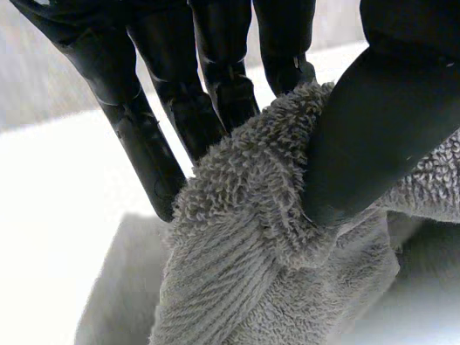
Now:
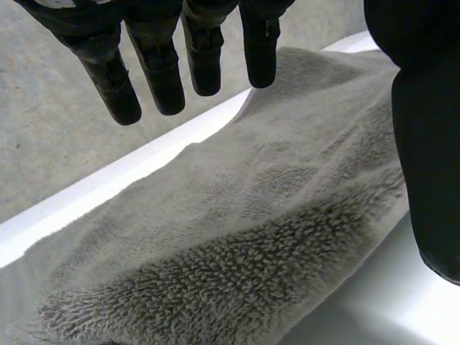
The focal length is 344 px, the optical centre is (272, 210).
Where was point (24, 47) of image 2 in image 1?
out of view
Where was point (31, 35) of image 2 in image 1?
out of view
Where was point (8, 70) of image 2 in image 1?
out of view
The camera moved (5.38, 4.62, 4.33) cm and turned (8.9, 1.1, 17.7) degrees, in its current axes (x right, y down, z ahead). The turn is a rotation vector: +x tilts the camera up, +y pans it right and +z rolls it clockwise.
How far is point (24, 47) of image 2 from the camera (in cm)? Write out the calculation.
Match in image 1: out of view, so can't triangulate
Depth ≈ 57.0 cm
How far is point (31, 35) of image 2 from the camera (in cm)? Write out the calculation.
Match in image 1: out of view, so can't triangulate
Depth ≈ 57.2 cm
